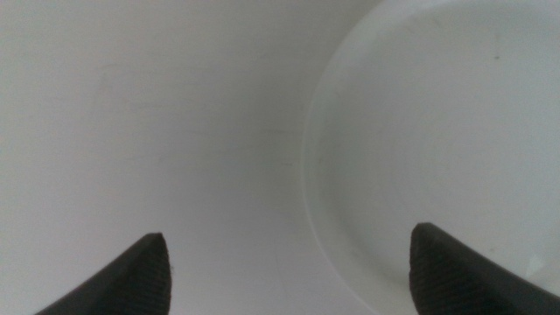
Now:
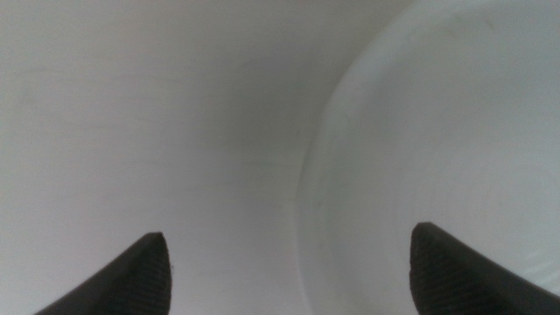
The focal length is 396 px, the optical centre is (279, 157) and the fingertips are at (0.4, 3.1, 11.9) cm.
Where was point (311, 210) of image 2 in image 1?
[313, 165]
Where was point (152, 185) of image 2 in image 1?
[195, 149]
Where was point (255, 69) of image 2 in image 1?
[270, 61]
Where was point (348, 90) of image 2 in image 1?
[336, 72]
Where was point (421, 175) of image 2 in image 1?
[395, 138]
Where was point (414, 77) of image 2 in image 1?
[383, 63]
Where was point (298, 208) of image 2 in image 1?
[304, 165]
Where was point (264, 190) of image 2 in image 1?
[278, 152]
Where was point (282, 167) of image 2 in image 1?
[290, 134]
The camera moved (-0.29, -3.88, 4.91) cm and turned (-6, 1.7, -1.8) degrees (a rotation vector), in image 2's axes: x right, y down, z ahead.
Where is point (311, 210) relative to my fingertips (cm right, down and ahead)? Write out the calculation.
Match in image 1: (313, 165)
Lens distortion: small
Corrected for the turn = (313, 165) rotated by (6, -1.7, 1.8) degrees = (302, 124)
Disparity in y = 124 - 210 = -86 px
Pixels from centre = 124 - 157 = -33 px
Depth = (focal length · move down - pixels from centre · move ahead) / disparity = (396 · (-3.88) - (-33) · 4.91) / (-86) = (-1536.48 - (-162.03)) / (-86) = -1374.45 / (-86) = 16.0 cm
Right of the camera = (x - centre x) · depth / focal length = (311 - 279) · 16.0 / 396 = 1.3 cm
Down from the camera = (y - centre y) · depth / focal length = (210 - 157) · 16.0 / 396 = 2.1 cm
From the fingertips = (right, down, depth) - fingertips = (1.3, 2.1, 16.0) - (0.4, 3.1, 11.9) = (0.9, -1.0, 4.1) cm
Between the fingers? no
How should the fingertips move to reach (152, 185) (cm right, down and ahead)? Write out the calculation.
Match in image 1: (195, 149)
Lens distortion: small
Corrected for the turn = (195, 149) rotated by (6, -1.7, 1.8) degrees = (183, 104)
Disparity in y = 104 - 185 = -81 px
Pixels from centre = 104 - 157 = -53 px
Depth = (focal length · move down - pixels from centre · move ahead) / disparity = (396 · (-3.88) - (-53) · 4.91) / (-81) = (-1536.48 - (-260.23)) / (-81) = -1276.25 / (-81) = 15.8 cm
Right of the camera = (x - centre x) · depth / focal length = (152 - 279) · 15.8 / 396 = -5.1 cm
Down from the camera = (y - centre y) · depth / focal length = (185 - 157) · 15.8 / 396 = 1.1 cm
From the fingertips = (right, down, depth) - fingertips = (-5.1, 1.1, 15.8) - (0.4, 3.1, 11.9) = (-5.5, -2.0, 3.9) cm
Between the fingers? no
